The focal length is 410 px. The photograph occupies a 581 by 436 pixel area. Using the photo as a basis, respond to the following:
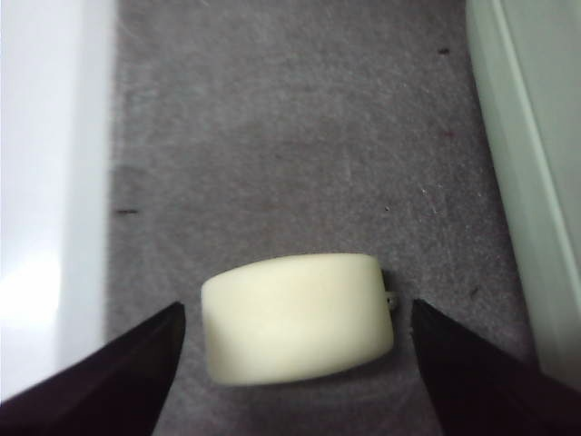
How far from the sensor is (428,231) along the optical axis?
0.165 m

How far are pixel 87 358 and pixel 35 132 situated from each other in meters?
0.134

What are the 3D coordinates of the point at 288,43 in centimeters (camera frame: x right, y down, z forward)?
(-0.4, -8.1, 19.1)

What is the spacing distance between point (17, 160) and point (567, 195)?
0.669ft

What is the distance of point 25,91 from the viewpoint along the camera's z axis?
18.6cm

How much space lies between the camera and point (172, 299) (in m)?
0.159

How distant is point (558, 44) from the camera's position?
104 millimetres

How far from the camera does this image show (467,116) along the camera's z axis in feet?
0.586

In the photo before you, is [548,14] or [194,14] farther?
[194,14]

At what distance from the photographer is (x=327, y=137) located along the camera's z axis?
0.177 meters

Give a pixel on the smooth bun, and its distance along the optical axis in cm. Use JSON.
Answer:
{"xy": [297, 316], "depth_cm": 12.0}

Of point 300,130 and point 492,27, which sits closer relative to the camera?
point 492,27

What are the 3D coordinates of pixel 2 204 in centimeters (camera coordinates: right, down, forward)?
(-12.4, -0.5, 17.2)

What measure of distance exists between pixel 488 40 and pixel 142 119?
0.140 meters

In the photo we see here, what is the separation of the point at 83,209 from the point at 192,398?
0.289 ft

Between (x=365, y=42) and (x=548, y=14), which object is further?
(x=365, y=42)

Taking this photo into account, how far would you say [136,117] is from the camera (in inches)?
7.15

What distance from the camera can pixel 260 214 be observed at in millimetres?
168
